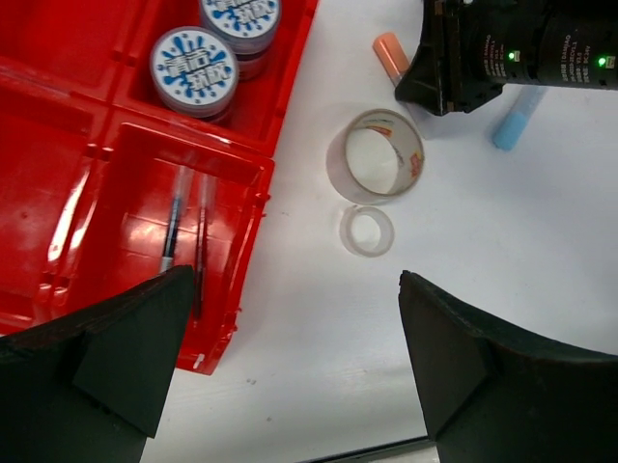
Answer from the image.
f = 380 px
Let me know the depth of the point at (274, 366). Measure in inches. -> 14.1 in
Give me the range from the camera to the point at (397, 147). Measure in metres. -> 0.394 m
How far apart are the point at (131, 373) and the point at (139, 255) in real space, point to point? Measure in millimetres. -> 251 mm
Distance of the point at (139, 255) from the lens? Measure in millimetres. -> 329 mm
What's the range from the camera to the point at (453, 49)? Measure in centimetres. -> 29.6 cm
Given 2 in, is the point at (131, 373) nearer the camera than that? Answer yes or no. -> no
